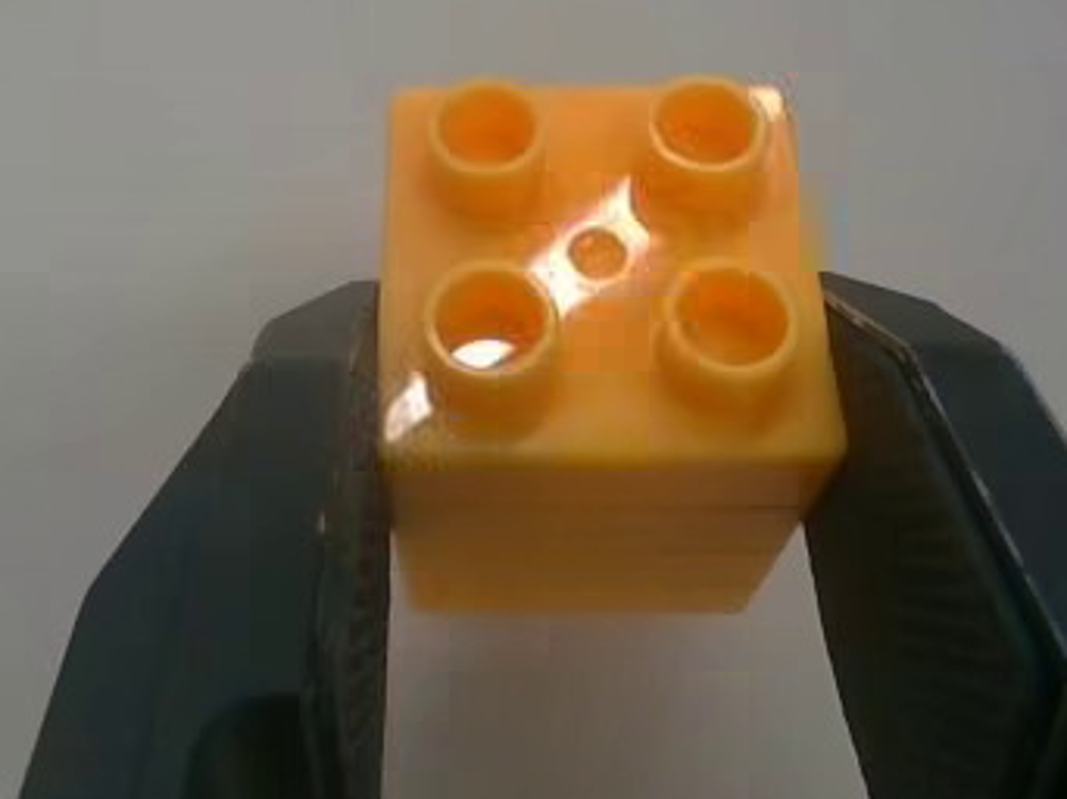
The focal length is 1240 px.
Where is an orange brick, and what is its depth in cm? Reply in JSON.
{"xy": [606, 335], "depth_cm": 8.5}
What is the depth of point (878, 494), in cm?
7.8
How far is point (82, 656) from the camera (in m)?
0.062
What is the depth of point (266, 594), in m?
0.063
